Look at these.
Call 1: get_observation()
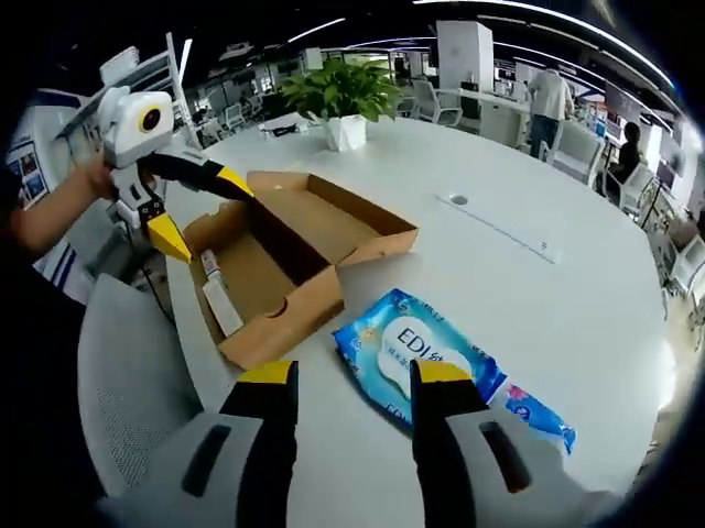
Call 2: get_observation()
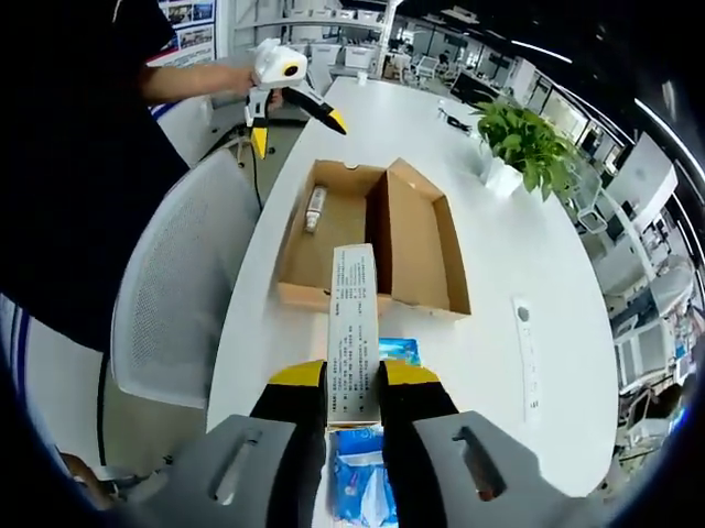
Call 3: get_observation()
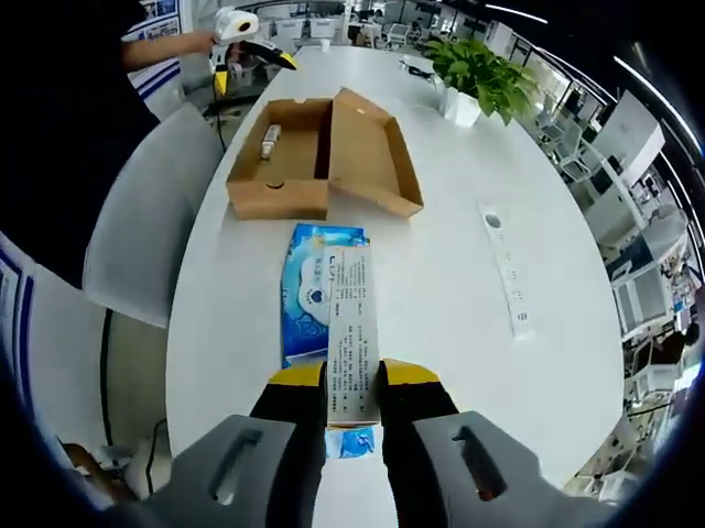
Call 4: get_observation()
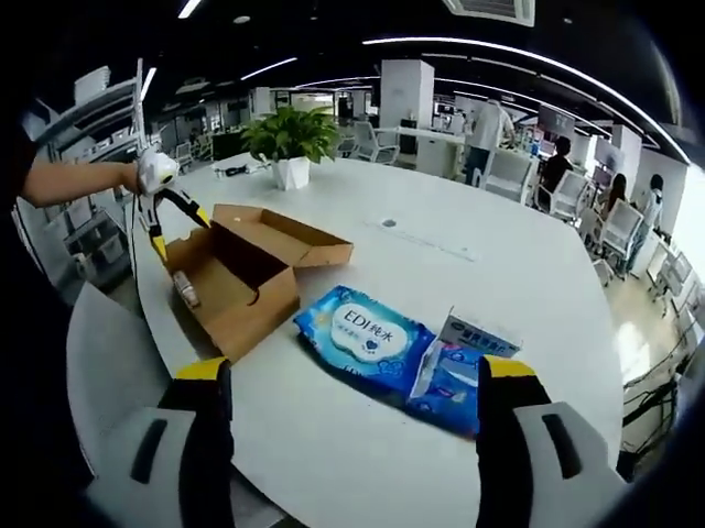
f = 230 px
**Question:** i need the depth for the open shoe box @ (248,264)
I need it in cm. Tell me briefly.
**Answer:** Approximately 41.9 cm.

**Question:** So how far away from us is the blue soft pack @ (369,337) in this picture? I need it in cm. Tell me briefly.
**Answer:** 29.6 cm from the camera.

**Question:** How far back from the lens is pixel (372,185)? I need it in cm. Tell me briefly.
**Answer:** About 87.5 cm.

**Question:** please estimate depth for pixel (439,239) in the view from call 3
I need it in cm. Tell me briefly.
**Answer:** It's 39.4 cm away.

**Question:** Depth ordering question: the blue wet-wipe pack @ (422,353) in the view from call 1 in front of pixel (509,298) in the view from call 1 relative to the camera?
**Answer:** yes

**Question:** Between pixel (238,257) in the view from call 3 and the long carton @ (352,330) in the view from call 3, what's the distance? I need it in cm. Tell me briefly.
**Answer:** Roughly 28.3 cm in a straight line.

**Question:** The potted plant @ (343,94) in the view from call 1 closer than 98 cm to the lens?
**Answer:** yes

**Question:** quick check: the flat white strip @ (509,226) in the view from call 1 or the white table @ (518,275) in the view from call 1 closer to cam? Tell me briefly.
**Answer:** The white table is closer.

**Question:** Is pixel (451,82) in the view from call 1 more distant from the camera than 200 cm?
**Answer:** yes

